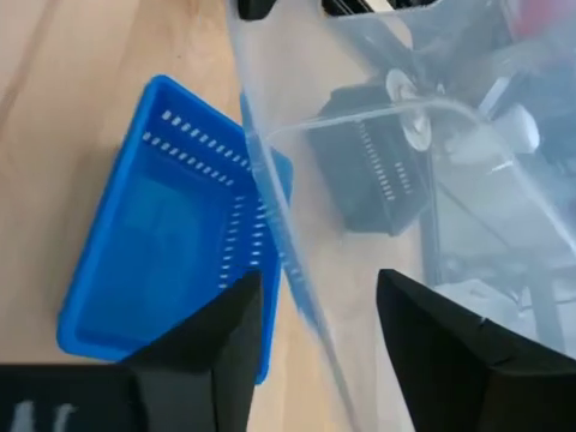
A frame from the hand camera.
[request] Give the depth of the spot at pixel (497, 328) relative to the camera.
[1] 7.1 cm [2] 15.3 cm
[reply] [1] 7.1 cm
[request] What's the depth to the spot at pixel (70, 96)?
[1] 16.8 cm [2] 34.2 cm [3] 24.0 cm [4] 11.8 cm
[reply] [3] 24.0 cm
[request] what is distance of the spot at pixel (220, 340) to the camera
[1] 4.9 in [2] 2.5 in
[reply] [2] 2.5 in
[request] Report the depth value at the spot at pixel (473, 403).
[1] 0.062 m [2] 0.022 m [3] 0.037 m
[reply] [1] 0.062 m
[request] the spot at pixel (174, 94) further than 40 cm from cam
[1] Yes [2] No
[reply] [2] No
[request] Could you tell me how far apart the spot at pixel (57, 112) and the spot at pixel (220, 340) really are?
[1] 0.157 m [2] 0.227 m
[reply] [2] 0.227 m
